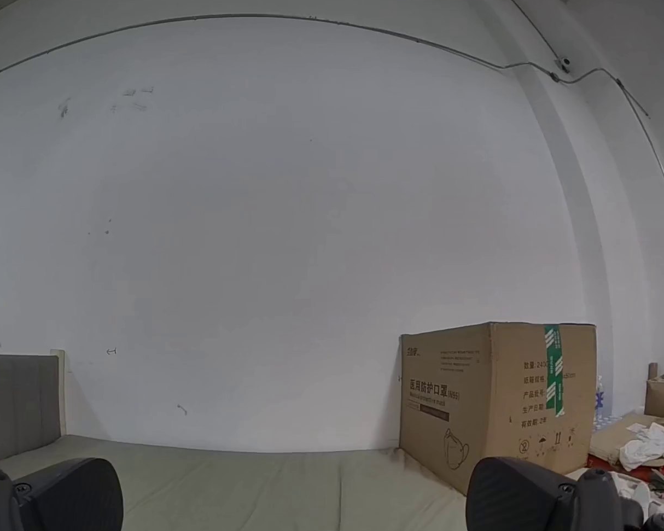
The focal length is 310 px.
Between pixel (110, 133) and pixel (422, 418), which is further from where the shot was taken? Pixel (110, 133)
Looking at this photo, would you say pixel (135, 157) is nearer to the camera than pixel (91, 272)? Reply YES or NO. NO
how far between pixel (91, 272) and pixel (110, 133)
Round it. Around 0.8 m
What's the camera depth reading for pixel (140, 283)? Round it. Around 1.2 m
